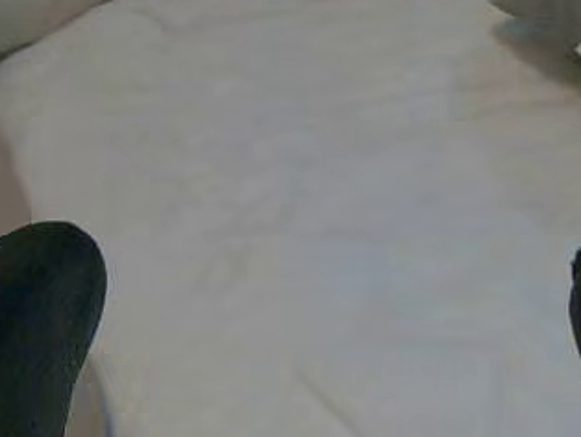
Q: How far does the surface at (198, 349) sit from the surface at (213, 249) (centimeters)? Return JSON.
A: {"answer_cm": 9.1}
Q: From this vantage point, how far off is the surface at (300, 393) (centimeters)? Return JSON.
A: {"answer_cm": 44.3}
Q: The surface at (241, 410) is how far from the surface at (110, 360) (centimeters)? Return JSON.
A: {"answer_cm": 12.1}
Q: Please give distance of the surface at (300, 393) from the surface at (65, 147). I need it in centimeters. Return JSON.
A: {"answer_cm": 43.4}
